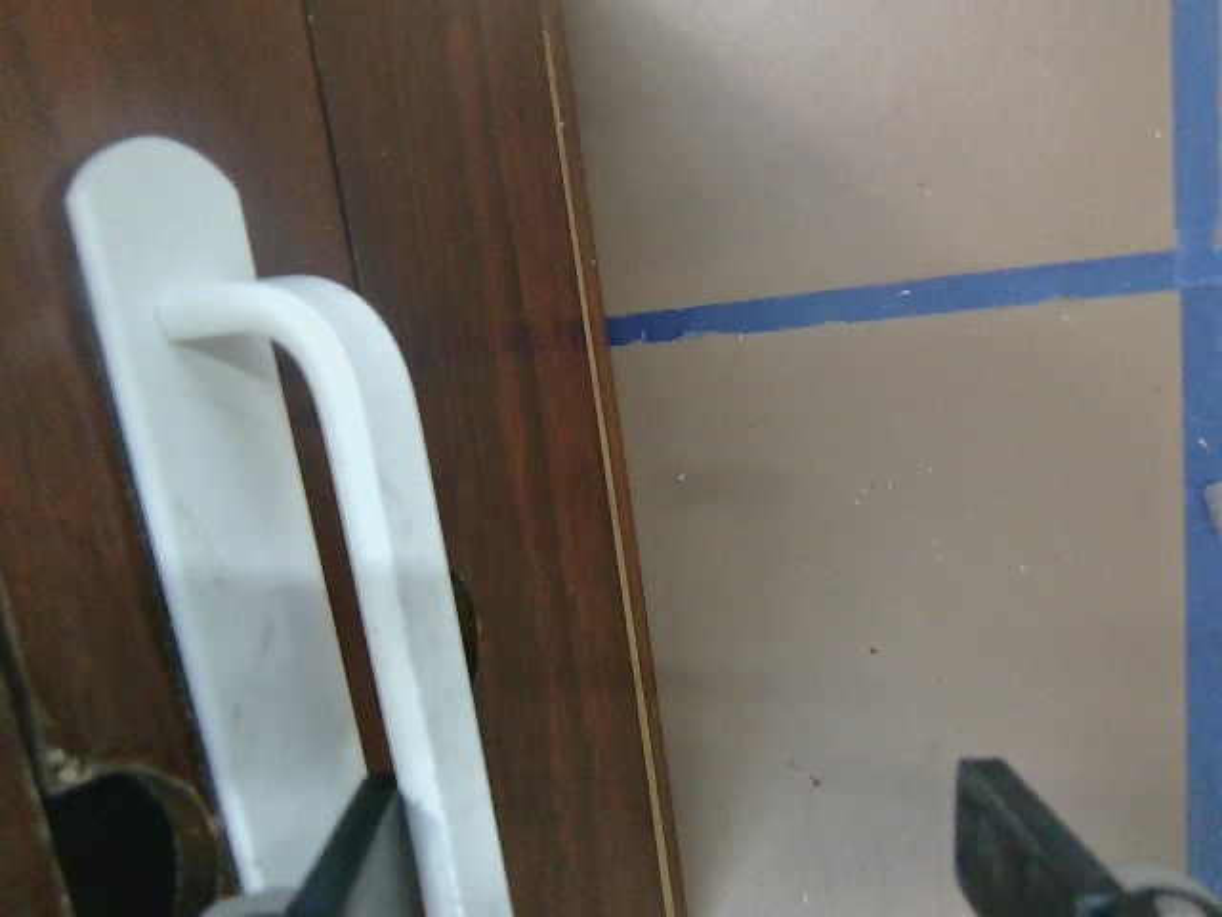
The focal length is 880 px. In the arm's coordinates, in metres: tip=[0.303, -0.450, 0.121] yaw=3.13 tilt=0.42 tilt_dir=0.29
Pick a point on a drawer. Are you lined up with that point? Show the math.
Drawer: pixel (442, 287)
Going straight down, the gripper lands at: (812, 567)
Error right in the picture ≈ -0.070 m
Error up in the picture ≈ 0.088 m
Picture right, in the arm's axes = (cos(yaw), sin(yaw)) = (cos(3.13), sin(3.13)) = (-1.000, 0.012)
Picture up, in the arm's axes = (-sin(yaw), cos(yaw)) = (-0.012, -1.000)
Move = error right · picture right + error up · picture up = -0.070 · (-1.000, 0.012) + 0.088 · (-0.012, -1.000) = (0.069, -0.089) m
Target = tip + move = (0.303, -0.450) + (0.069, -0.089) = (0.372, -0.539) m
Distance to move = √(0.069² + (-0.089)²) = 0.113 m
Lined up (within 0.02 m)? 0.113 ≥ 0.02, so no
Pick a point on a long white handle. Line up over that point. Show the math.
Long white handle: pixel (373, 554)
Going straight down, the gripper lands at: (812, 567)
Error right in the picture ≈ -0.032 m
Error up in the picture ≈ 0.053 m
Picture right, in the arm's axes = (cos(yaw), sin(yaw)) = (cos(3.13), sin(3.13)) = (-1.000, 0.012)
Picture up, in the arm's axes = (-sin(yaw), cos(yaw)) = (-0.012, -1.000)
Move = error right · picture right + error up · picture up = -0.032 · (-1.000, 0.012) + 0.053 · (-0.012, -1.000) = (0.031, -0.053) m
Target = tip + move = (0.303, -0.450) + (0.031, -0.053) = (0.334, -0.503) m
Distance to move = √(0.031² + (-0.053)²) = 0.061 m
Already lined up (within 0.02 m)? 0.061 ≥ 0.02, so no
